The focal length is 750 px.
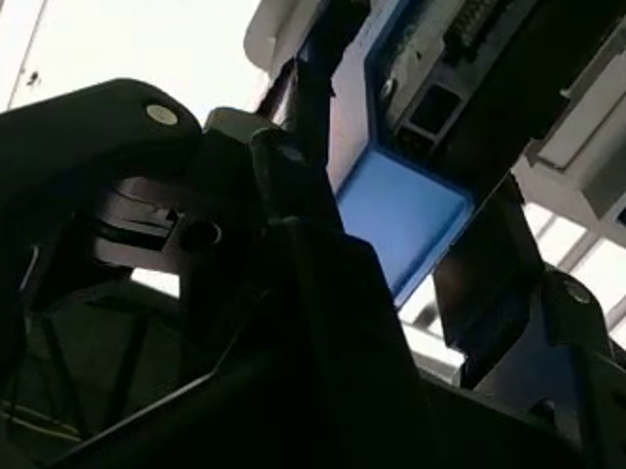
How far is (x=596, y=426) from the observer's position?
0.086 meters

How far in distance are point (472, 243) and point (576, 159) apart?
164 millimetres

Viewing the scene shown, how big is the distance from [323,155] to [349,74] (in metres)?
0.033

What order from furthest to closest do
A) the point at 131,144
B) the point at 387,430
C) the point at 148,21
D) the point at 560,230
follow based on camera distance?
the point at 560,230 > the point at 148,21 > the point at 131,144 > the point at 387,430

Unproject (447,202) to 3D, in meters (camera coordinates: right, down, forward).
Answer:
(0.023, -0.006, 0.127)

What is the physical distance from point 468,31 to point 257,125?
38mm

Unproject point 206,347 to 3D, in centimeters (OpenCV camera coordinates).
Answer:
(-1.4, 1.5, 10.0)

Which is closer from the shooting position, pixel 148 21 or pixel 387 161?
pixel 387 161

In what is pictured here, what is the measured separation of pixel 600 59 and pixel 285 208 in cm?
20.6

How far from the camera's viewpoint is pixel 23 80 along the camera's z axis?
289 mm

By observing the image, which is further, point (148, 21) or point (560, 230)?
point (560, 230)

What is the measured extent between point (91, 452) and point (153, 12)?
0.231 m

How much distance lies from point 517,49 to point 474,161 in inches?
0.80

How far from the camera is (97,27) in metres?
0.275

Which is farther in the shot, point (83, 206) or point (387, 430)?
point (83, 206)

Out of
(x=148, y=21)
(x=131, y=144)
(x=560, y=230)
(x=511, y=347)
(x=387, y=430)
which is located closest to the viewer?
(x=387, y=430)

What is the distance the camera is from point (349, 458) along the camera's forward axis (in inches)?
2.62

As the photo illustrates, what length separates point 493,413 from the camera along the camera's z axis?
0.090 metres

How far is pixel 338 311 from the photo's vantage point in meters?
0.083

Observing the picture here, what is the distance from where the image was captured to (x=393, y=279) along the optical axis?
0.131 meters

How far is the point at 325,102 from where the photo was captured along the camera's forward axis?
0.438 ft

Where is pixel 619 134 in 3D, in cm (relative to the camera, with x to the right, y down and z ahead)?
(11.9, -3.9, 28.4)

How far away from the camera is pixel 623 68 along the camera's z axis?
0.262 meters
